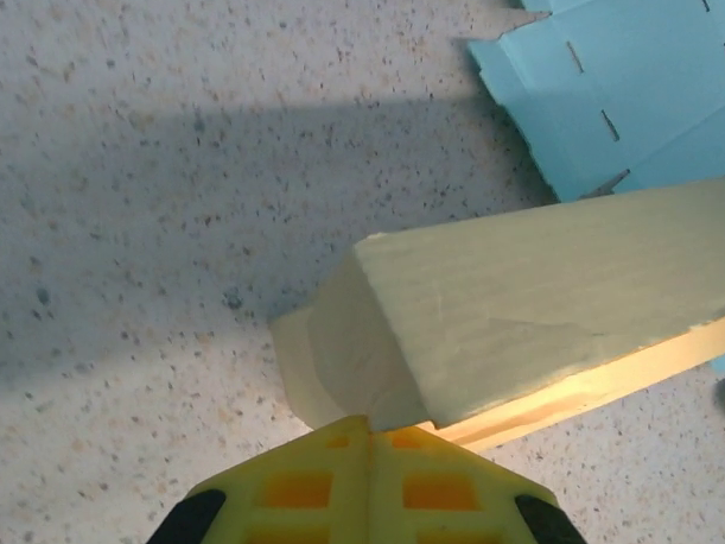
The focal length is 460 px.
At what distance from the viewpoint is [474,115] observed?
0.237 meters

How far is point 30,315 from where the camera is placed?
0.513ft

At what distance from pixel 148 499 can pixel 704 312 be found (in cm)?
17.8

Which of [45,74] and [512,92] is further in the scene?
[512,92]

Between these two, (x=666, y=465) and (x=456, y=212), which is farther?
(x=666, y=465)

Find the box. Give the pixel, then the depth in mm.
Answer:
[541, 310], 93 mm

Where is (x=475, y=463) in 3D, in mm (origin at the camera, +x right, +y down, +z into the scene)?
(17, 30, 71)

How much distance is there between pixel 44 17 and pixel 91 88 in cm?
3.0

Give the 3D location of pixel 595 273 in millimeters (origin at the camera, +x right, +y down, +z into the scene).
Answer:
(52, 0, 102)

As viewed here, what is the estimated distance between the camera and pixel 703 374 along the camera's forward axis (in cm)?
26.9

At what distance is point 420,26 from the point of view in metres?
0.233

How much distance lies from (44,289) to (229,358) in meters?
0.068

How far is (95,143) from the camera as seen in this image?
0.563 feet

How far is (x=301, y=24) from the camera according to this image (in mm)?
210

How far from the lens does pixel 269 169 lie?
0.194 meters

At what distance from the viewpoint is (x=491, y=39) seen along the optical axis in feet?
0.815

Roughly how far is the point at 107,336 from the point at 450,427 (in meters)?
0.137
